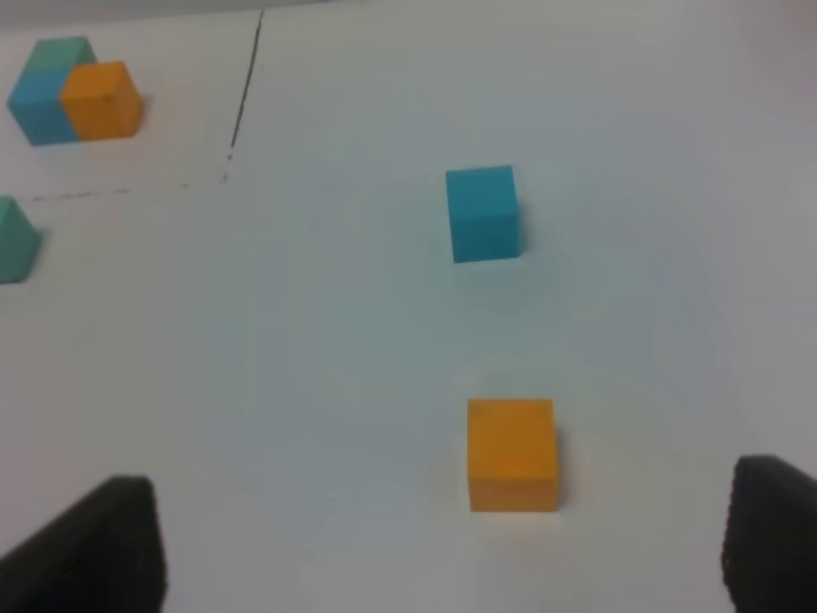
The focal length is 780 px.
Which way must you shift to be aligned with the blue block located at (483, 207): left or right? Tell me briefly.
Looks like right.

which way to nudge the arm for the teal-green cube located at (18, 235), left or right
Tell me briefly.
The teal-green cube located at (18, 235)? left.

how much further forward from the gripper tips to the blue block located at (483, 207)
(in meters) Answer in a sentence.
I'd say 0.334 m.

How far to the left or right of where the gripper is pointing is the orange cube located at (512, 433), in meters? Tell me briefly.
0.050 m to the right, approximately.

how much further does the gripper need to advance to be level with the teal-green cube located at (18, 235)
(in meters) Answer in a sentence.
I'd say 0.364 m.

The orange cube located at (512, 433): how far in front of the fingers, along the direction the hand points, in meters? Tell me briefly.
0.203 m from the fingertips.

